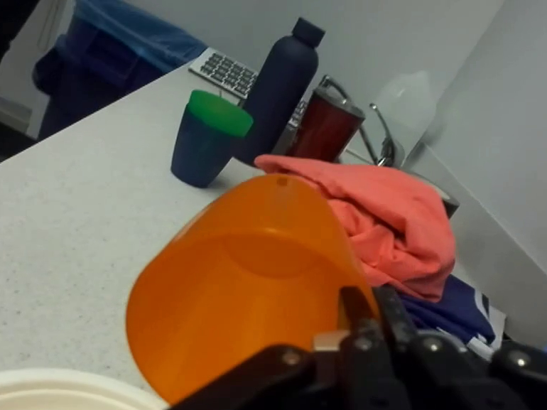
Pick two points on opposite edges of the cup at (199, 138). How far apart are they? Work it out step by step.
Actual size: about 6.7 cm
Edge pixels: (179, 128), (232, 154)
Size in the image = sqrt((232 - 179)^2 + (154 - 128)^2) = 59 px
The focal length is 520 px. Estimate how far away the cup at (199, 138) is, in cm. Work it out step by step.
Distance = focal length * actual size / size in the image = 520 * 6.7 / 59 = 59.1 cm
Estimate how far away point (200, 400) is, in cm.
10.5
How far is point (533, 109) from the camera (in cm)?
106.2
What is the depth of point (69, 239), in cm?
39.8
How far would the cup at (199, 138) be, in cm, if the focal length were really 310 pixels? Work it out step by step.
Distance = focal length * actual size / size in the image = 310 * 6.7 / 59 = 35.2 cm
